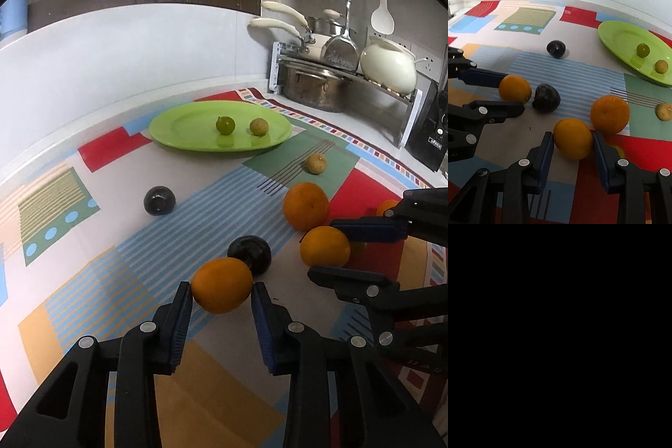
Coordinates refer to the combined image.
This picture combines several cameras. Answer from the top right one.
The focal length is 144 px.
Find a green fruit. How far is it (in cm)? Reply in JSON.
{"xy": [643, 50], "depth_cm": 24.3}
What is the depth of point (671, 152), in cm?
14.6
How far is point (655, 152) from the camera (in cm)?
14.4
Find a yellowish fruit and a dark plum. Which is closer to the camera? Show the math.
Yellowish fruit: at (661, 66), depth ≈ 22.0 cm
Dark plum: at (546, 97), depth ≈ 13.8 cm
Depths: 13.8 < 22.0
Answer: dark plum
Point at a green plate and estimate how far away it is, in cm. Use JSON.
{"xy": [622, 39], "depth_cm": 28.6}
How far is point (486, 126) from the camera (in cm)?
13.0
